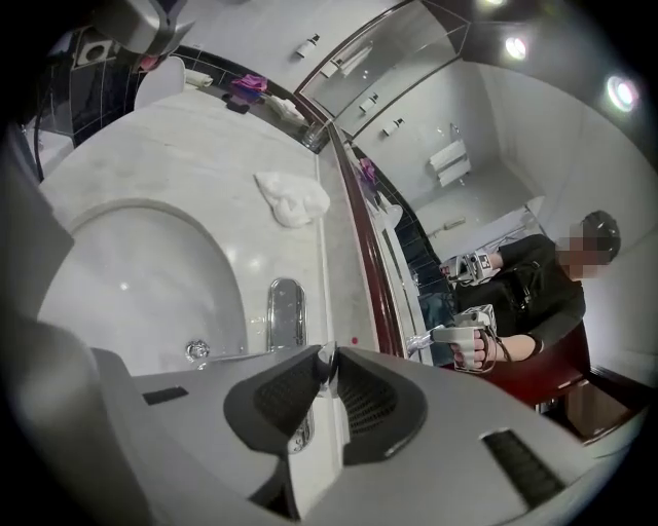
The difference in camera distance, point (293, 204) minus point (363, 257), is 3.9 centimetres.
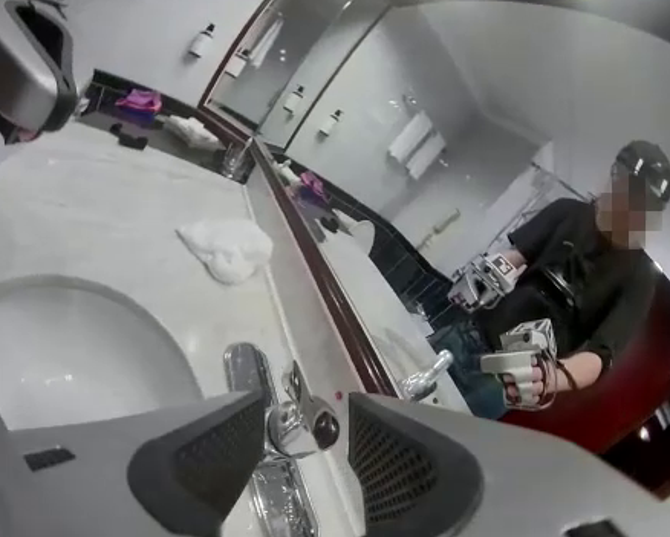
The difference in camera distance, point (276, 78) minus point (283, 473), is 110.8 centimetres.
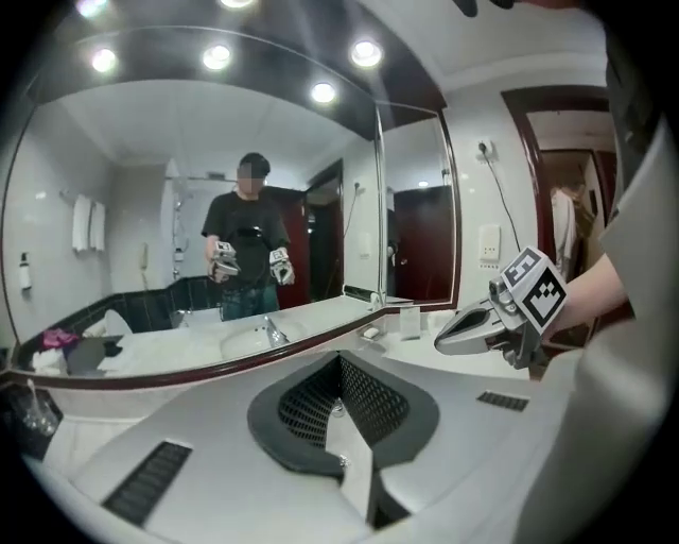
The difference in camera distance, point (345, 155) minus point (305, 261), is -75.3 centimetres.
